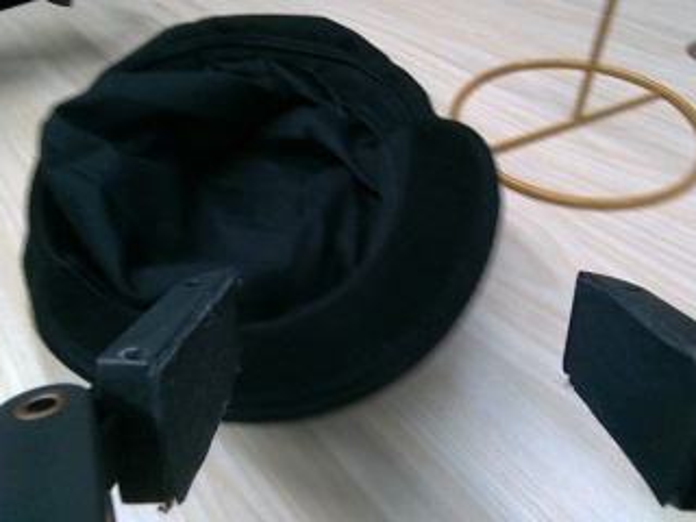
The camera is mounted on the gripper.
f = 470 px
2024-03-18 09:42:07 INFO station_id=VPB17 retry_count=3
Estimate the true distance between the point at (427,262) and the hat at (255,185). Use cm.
12.1
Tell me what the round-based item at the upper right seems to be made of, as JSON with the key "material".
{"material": "metal"}
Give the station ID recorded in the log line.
VPB17
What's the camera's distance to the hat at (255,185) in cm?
24.8
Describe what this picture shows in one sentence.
A black hat lies upside down on a pale wood-grain surface beside a gold-coloured stand, with two dark gripper jaws in the foreground.
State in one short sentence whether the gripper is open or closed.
The gripper is open.
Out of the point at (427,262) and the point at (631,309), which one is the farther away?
point at (427,262)
